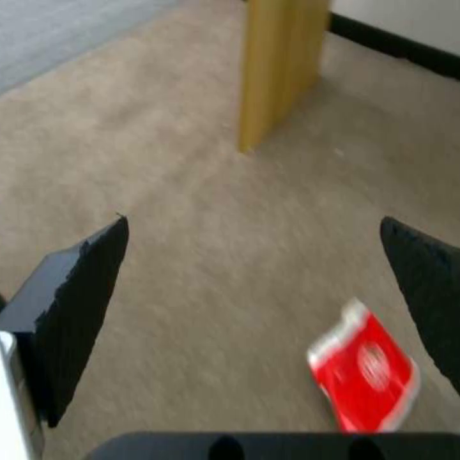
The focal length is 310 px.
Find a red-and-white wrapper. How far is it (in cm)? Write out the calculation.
Position in the image: (369, 381)
Endpoints: (331, 401), (396, 344)
Size in the image = √((396 - 331)² + (401 - 344)²) = 86 px
Real size ≈ 10.7 cm
Distance = focal length × real size / size in the image = 310 × 10.7 / 86 = 38.6 cm
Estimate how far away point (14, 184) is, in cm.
57.7
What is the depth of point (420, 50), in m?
0.909
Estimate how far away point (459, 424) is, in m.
0.372
